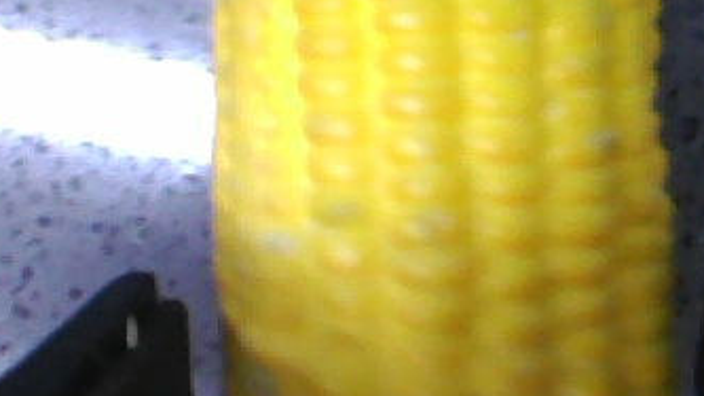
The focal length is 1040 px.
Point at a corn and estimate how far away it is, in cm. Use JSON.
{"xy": [440, 208], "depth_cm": 9.0}
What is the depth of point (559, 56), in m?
0.09
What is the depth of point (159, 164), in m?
0.14
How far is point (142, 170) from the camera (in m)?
0.14
